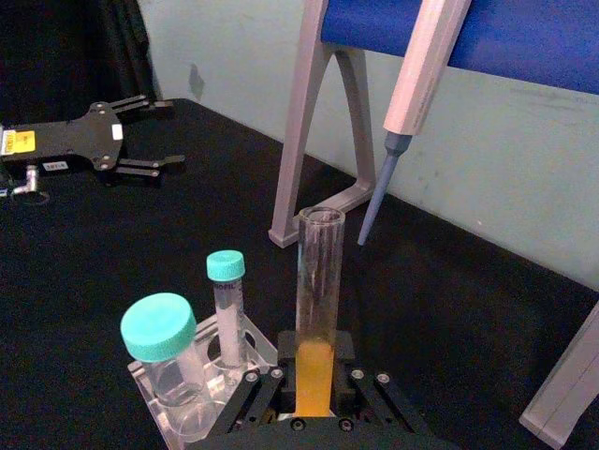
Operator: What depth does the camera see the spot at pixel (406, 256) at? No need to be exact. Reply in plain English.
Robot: It's about 39 centimetres away.
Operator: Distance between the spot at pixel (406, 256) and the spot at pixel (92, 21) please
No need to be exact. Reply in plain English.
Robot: 86 centimetres or so.
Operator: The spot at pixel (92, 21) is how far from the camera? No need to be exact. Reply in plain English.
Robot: Approximately 81 centimetres.
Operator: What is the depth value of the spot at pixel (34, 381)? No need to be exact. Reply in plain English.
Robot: I'd estimate 29 centimetres.
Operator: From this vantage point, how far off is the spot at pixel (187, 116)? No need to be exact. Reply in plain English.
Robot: Depth: 74 centimetres.
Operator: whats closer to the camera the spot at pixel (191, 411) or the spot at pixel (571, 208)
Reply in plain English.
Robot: That would be the spot at pixel (191, 411).
